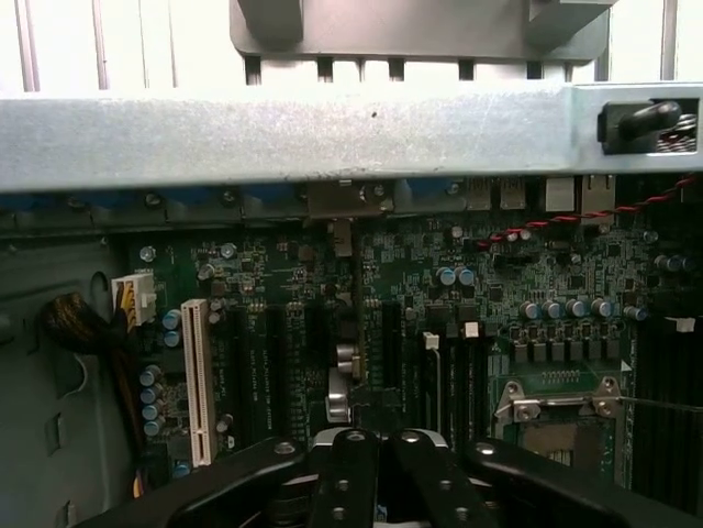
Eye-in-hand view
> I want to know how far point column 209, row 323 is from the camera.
8.9 inches
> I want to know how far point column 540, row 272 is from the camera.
9.3 inches
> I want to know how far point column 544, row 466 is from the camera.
3.6 inches
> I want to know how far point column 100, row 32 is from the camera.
9.0 inches
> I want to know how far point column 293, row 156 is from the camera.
3.0 inches
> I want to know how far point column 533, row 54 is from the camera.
9.5 inches
